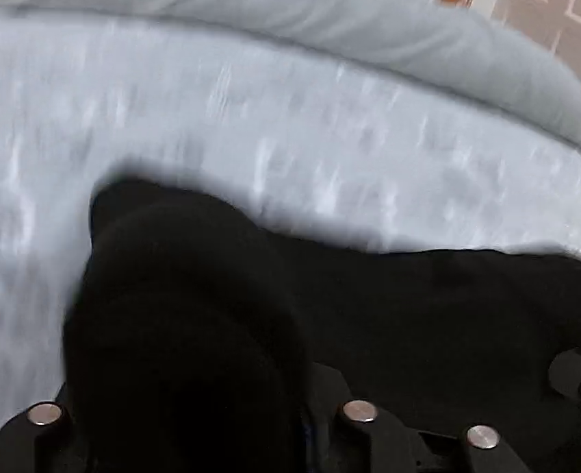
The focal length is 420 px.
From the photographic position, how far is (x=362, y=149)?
422mm

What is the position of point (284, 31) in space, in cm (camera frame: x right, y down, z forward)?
(0.2, -32.2, 61.2)

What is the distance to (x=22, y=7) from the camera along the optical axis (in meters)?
0.51

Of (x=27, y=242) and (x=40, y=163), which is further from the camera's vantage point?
(x=40, y=163)

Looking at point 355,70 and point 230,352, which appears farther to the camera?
point 355,70

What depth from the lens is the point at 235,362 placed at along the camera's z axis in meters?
0.07

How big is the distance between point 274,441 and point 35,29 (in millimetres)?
609

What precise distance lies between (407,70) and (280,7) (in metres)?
0.24

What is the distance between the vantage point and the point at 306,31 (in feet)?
2.02

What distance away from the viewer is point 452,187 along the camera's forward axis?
0.43 metres

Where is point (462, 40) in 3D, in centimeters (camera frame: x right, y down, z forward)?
(33.6, -34.9, 67.5)

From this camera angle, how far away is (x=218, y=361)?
7.3 cm

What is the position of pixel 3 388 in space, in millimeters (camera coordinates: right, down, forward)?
(-126, 72, 149)

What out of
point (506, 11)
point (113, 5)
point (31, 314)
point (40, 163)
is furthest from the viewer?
point (506, 11)

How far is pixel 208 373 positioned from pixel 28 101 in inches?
14.35

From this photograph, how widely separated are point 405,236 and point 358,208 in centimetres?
4.4

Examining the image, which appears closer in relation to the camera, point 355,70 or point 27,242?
point 27,242

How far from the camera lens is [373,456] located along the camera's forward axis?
0.234 feet

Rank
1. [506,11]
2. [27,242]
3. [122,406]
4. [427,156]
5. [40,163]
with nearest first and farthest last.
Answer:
[122,406] → [27,242] → [40,163] → [427,156] → [506,11]

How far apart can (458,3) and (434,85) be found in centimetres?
133.2

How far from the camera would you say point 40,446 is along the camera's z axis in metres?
0.06

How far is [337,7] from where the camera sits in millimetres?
617
